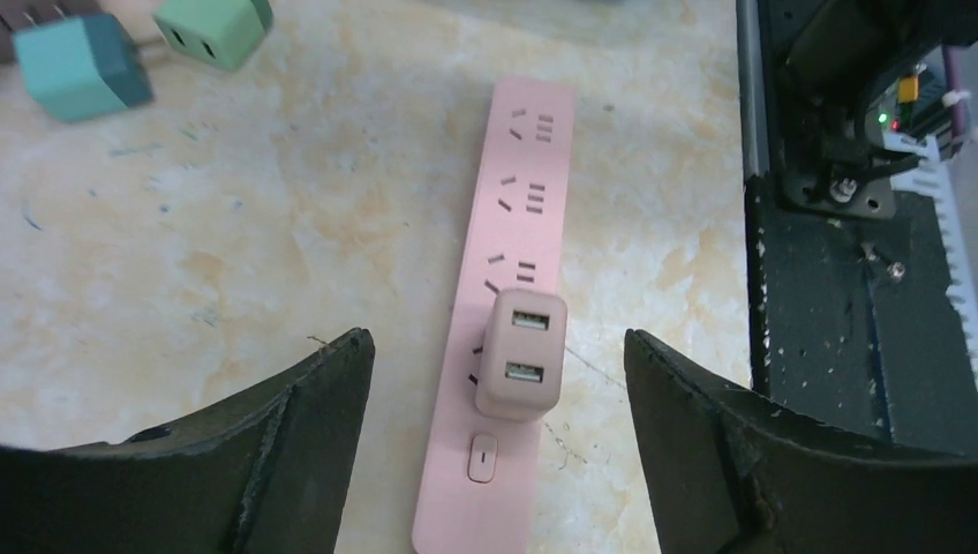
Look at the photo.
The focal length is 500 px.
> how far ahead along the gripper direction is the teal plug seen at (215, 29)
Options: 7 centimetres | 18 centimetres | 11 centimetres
18 centimetres
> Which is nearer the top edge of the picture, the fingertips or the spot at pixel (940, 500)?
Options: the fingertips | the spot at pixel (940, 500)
the fingertips
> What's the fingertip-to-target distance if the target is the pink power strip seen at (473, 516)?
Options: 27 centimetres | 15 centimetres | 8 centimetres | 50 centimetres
8 centimetres
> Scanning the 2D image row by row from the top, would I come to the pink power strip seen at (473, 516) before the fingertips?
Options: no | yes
no
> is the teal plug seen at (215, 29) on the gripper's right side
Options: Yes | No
No
